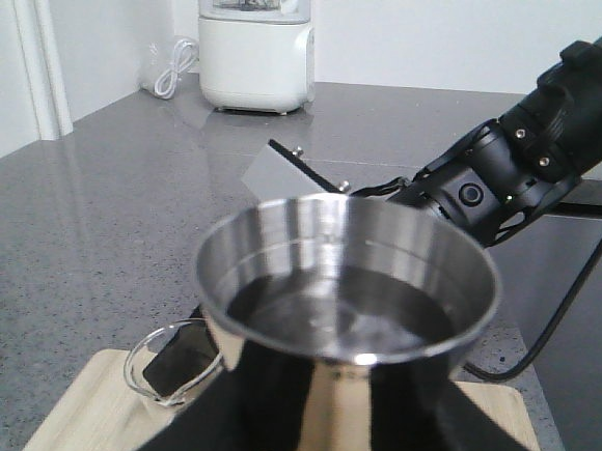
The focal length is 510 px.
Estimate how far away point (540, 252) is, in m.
0.79
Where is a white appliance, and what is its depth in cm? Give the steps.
Position in the image: (256, 52)
Edges: (198, 57), (313, 57)
Apparent span = 313 − 198 = 115 px
True span ≈ 19.4 cm
Depth = focal length × true span ÷ apparent span = 510 × 19.4 ÷ 115 = 86.0 cm
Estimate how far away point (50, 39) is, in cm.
69.4
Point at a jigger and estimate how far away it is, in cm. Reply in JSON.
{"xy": [348, 280], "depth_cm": 11.2}
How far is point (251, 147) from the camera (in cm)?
75.0
